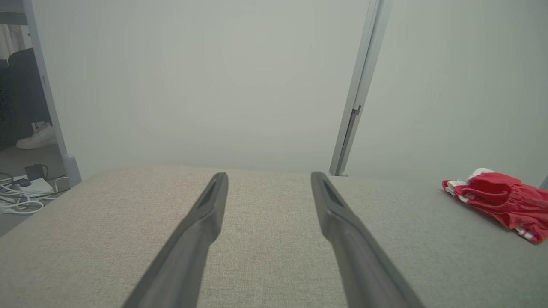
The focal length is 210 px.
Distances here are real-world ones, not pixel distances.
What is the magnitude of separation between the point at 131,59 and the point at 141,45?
0.052m

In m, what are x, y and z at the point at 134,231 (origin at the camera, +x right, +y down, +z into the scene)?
(-0.183, 0.089, 0.269)

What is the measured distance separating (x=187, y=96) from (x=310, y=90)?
394 mm

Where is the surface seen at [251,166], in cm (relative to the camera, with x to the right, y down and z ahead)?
(-8.1, 1.1, 77.3)

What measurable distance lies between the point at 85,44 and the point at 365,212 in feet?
2.789

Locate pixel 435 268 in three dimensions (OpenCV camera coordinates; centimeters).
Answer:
(20.5, 13.4, 25.6)

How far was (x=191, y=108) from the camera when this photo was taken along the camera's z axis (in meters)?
0.677

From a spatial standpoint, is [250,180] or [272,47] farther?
[272,47]

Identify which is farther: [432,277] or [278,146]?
[278,146]

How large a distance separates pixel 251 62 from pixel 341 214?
65.5 cm

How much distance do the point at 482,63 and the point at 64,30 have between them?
51.50 inches

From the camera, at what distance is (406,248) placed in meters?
0.284

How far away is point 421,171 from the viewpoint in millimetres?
833

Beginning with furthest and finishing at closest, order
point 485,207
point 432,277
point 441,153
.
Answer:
1. point 441,153
2. point 485,207
3. point 432,277

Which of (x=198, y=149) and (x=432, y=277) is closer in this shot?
(x=432, y=277)

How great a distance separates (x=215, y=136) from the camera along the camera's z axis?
0.719m

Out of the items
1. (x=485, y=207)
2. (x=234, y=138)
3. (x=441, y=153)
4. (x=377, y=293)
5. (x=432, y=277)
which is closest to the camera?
(x=377, y=293)

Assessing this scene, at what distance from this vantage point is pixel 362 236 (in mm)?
68

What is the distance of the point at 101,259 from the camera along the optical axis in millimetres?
228

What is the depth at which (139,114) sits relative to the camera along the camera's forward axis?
0.669 m

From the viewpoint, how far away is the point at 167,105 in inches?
26.19

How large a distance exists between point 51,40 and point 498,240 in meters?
1.145

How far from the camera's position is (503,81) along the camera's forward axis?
2.267 ft
